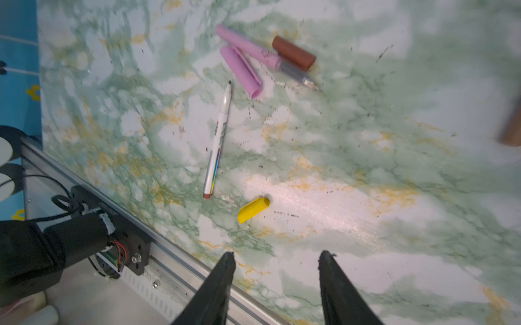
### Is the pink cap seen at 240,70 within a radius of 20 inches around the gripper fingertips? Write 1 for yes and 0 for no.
1

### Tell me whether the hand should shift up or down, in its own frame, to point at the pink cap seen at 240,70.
up

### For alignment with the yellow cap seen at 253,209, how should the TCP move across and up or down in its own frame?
left by 0.9 inches, then down by 1.9 inches

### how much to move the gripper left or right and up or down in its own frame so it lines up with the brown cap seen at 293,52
right by 0.7 inches, then up by 3.7 inches

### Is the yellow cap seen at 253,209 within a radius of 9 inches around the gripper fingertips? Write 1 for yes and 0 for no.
1

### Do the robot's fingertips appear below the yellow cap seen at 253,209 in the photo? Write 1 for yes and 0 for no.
1

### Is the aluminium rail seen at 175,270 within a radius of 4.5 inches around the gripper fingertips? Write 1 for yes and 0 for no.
0

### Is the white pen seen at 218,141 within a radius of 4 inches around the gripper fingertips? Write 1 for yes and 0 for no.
0

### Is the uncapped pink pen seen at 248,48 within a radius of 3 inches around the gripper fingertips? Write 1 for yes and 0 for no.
0

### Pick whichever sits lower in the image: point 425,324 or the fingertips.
point 425,324

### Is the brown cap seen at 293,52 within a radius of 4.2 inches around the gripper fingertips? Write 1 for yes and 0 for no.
0

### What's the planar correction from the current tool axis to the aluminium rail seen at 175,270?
left by 5.9 inches, then down by 7.0 inches

